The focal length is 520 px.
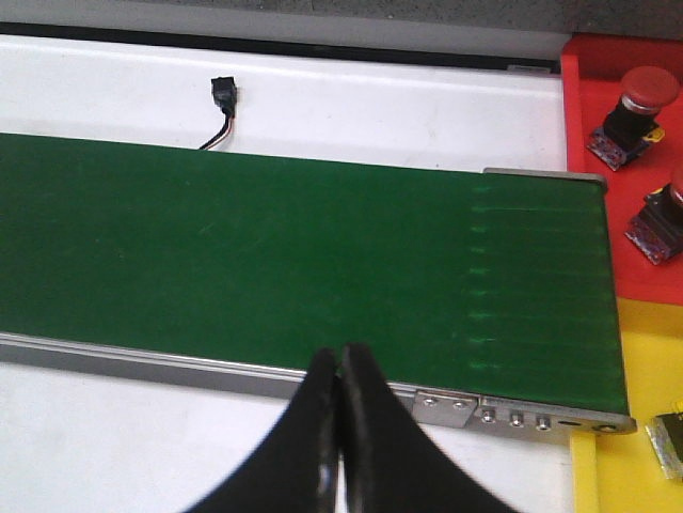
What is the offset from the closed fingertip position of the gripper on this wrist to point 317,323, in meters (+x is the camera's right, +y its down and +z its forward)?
(-0.015, 0.014, 0.190)

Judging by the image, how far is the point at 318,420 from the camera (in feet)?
0.271

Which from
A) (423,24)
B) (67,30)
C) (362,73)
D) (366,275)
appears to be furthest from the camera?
(67,30)

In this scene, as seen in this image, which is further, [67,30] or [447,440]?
[67,30]

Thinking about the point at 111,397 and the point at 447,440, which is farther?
the point at 111,397

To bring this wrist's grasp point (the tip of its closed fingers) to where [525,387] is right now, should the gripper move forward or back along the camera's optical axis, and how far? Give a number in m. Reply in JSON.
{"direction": "forward", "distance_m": 0.166}

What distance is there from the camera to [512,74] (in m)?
0.488

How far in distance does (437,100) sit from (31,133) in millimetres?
372

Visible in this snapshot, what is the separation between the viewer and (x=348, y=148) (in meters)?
0.456

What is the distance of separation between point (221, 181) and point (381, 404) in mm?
295

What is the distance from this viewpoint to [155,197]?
357 mm

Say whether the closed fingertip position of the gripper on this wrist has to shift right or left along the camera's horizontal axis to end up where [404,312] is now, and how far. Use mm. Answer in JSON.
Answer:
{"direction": "right", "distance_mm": 36}

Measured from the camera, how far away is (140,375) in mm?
350

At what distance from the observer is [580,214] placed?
1.088ft

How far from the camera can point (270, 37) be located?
514 mm

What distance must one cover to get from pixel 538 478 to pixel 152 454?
24.3 centimetres

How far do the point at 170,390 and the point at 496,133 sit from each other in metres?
0.332

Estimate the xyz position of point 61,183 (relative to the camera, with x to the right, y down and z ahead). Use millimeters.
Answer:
(-192, -42, 367)

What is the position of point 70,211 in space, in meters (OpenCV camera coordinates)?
(-0.179, -0.022, 0.355)

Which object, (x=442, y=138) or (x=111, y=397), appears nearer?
(x=111, y=397)

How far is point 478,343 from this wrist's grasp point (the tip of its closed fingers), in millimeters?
196

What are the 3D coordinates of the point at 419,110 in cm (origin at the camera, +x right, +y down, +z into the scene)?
(7.3, -12.0, 47.3)

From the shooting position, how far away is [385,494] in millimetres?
63

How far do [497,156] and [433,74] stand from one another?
109 millimetres

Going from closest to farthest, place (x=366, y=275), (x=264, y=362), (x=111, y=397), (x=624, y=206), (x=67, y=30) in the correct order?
1. (x=264, y=362)
2. (x=366, y=275)
3. (x=111, y=397)
4. (x=624, y=206)
5. (x=67, y=30)

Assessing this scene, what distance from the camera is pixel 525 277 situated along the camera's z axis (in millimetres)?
314

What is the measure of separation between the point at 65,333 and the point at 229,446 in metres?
0.123
